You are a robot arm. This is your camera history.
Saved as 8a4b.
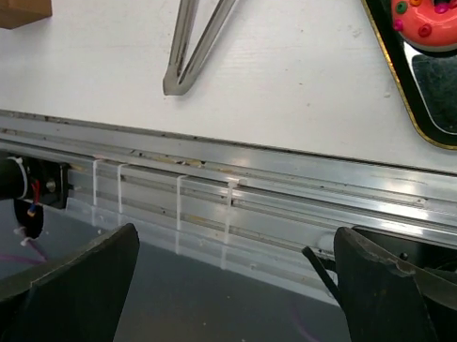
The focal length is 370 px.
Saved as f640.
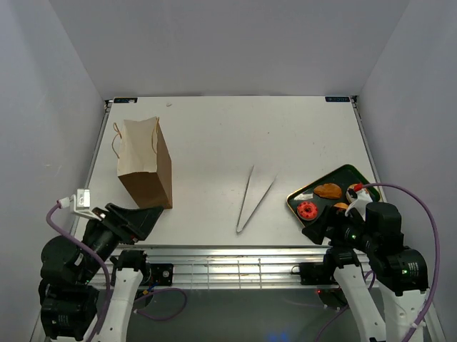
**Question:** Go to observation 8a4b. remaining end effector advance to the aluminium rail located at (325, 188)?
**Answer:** around 5.2 inches

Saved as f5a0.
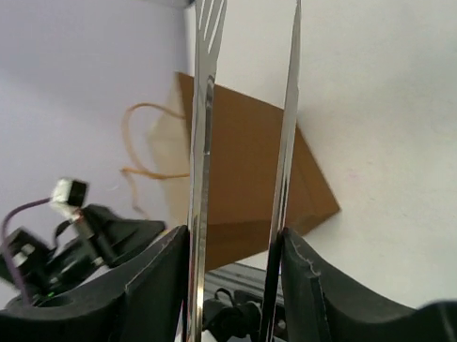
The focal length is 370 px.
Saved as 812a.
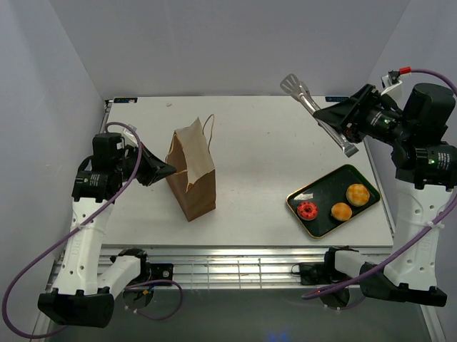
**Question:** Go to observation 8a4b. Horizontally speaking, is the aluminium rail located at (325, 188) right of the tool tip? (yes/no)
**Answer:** yes

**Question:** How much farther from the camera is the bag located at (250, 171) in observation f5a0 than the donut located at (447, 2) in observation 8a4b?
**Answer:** 10.9 inches

